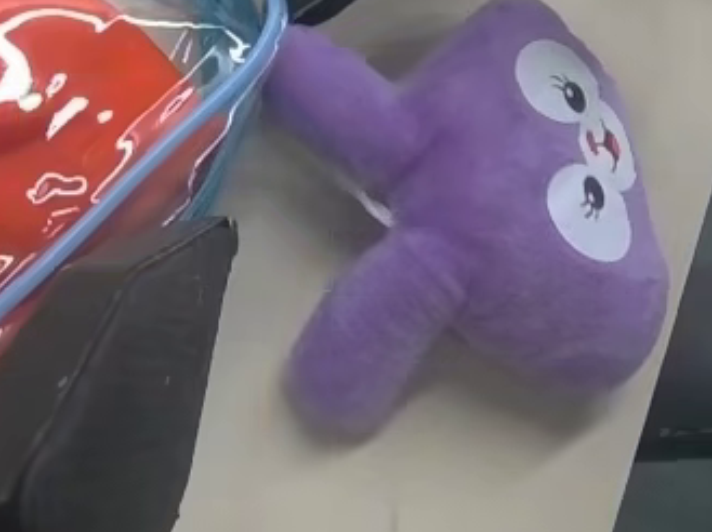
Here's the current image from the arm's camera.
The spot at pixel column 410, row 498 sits 192 mm from the camera.
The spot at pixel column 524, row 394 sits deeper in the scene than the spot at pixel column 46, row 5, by 30 mm.
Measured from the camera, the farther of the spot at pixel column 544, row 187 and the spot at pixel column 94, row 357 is the spot at pixel column 544, row 187.
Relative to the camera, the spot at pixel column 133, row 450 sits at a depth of 76 mm.
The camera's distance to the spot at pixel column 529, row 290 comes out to 186 mm.
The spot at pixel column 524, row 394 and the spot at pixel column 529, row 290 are 34 mm apart.
